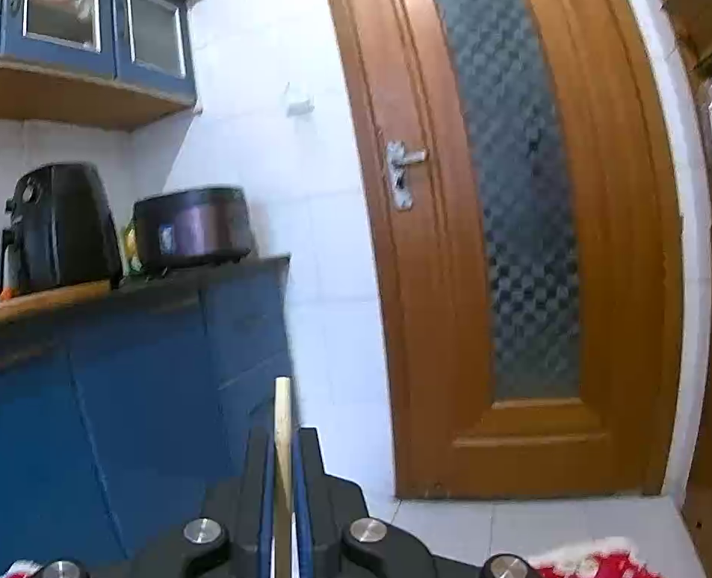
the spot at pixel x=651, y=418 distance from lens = 42.3 inches.
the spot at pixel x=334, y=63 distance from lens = 47.8 inches.
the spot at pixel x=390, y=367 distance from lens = 50.3 inches.
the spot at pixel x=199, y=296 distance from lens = 37.8 inches.
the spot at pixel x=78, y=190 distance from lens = 33.0 inches.
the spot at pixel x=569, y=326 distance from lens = 44.7 inches.
